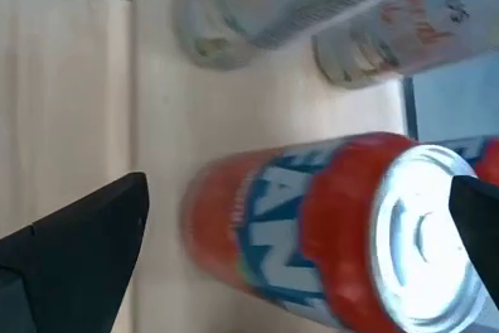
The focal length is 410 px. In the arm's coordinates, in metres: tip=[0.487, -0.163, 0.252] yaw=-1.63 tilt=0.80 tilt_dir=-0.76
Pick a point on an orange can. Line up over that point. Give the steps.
Orange can: at (300, 227)
Going straight down, the gripper lands at: (281, 190)
Error right in the image ≈ 0.004 m
Error up in the image ≈ -0.011 m
Image right, in the arm's axes = (cos(yaw), sin(yaw)) = (cos(-1.63), sin(-1.63)) = (-0.059, -0.998)
Image up, in the arm's axes = (-sin(yaw), cos(yaw)) = (0.998, -0.059)
Move = error right × image right + error up × image up = 0.004 × (-0.059, -0.998) + (-0.011) × (0.998, -0.059) = (-0.011, -0.003) m
Target = tip + move = (0.487, -0.163) + (-0.011, -0.003) = (0.476, -0.166) m
Length of the move = √((-0.011)² + (-0.003)²) = 0.011 m
Already lined up (within 0.02 m)? 0.011 < 0.02, so yes
